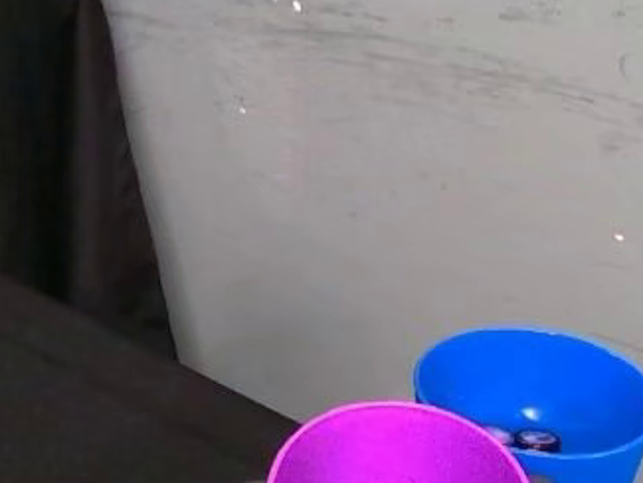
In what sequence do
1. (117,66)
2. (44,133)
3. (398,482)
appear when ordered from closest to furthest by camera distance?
(398,482)
(44,133)
(117,66)

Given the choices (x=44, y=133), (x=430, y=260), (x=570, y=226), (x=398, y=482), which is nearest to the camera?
(x=398, y=482)

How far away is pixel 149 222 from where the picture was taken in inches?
39.45

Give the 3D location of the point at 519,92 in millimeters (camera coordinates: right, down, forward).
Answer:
(150, -113, 590)

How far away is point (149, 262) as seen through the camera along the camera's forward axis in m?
0.971

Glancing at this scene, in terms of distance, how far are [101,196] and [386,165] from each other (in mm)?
375

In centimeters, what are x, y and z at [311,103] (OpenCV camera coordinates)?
(-0.9, -13.0, 74.0)

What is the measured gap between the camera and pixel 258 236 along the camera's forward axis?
0.871 meters

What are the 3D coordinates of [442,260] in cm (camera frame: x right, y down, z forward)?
(10.9, 1.7, 70.4)

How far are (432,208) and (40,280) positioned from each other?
0.471m

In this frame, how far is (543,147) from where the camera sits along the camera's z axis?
59.4cm

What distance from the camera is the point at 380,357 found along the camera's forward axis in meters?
0.808

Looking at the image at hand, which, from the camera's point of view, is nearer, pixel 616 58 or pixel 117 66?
pixel 616 58

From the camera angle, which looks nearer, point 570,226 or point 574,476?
point 574,476

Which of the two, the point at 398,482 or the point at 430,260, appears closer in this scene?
the point at 398,482

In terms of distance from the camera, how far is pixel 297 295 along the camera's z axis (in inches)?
33.94

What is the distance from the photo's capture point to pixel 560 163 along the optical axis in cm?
58.9

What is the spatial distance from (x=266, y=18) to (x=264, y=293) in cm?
31.7

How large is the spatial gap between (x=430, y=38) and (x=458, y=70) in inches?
1.36

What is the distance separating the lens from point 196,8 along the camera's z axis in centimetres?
80.0

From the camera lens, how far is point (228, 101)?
2.691 feet

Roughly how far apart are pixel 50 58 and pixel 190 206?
0.225 m

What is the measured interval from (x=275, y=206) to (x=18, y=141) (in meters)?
0.284
